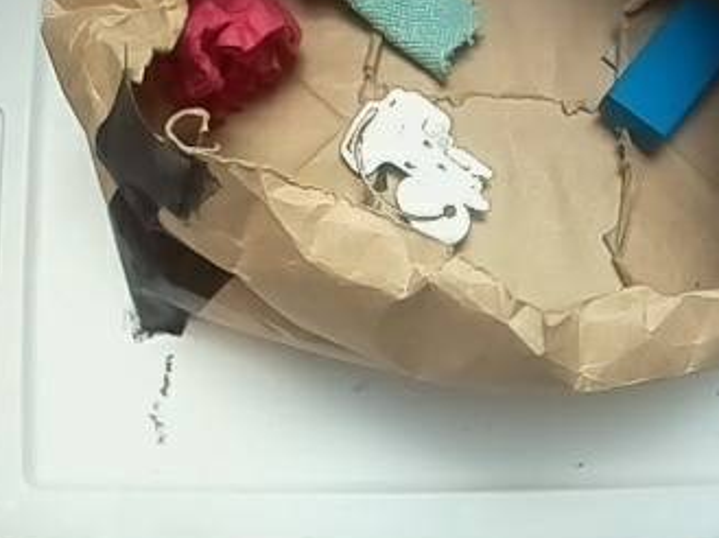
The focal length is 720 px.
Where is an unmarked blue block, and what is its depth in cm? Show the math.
Position in the image: (658, 88)
Endpoints: (644, 48), (702, 94)
Size in the image = sqrt((702 - 644)^2 + (94 - 48)^2) = 74 px
Physical size: about 2.9 cm
Depth = focal length * physical size / size in the image = 720 * 2.9 / 74 = 28.2 cm
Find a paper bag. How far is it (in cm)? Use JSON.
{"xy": [615, 267], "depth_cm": 29.2}
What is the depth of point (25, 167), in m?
0.293
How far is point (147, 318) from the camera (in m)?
0.288
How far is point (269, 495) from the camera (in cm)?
28.3
